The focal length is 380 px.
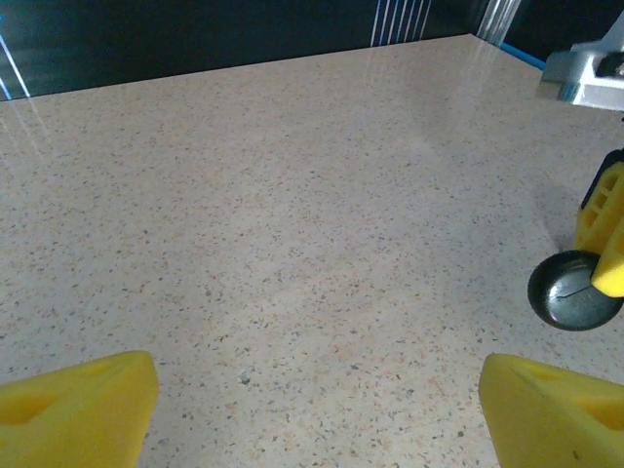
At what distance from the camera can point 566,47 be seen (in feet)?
2.128

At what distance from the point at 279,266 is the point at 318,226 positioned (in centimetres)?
5.7

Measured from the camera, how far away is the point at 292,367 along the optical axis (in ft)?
0.822

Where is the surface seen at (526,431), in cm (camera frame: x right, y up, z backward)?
(4.2, -3.8, -7.3)

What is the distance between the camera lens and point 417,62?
60.9 centimetres

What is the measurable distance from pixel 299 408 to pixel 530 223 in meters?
0.284

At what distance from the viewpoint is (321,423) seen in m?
0.228

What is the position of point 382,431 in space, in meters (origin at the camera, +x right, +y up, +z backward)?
(0.043, -0.120, -0.228)

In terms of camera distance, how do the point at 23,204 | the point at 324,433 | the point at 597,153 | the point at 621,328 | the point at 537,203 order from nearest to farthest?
the point at 324,433 < the point at 621,328 < the point at 23,204 < the point at 537,203 < the point at 597,153

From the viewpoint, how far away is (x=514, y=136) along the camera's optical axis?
480 mm

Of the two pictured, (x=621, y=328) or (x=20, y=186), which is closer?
(x=621, y=328)

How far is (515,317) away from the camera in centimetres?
29.2

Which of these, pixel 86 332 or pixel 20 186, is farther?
pixel 20 186

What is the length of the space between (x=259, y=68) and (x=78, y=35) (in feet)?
0.731

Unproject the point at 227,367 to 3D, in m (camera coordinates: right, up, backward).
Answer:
(-0.055, -0.087, -0.246)

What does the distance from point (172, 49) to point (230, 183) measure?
24.7cm

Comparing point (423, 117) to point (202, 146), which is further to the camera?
point (423, 117)

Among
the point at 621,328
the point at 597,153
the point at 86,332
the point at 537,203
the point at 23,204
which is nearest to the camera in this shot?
the point at 86,332

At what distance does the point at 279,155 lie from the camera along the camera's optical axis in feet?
1.334

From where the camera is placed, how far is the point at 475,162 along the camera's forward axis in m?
0.431

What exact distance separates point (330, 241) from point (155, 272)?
14.3 centimetres

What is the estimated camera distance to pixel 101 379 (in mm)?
74

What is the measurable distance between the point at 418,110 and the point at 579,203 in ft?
0.719
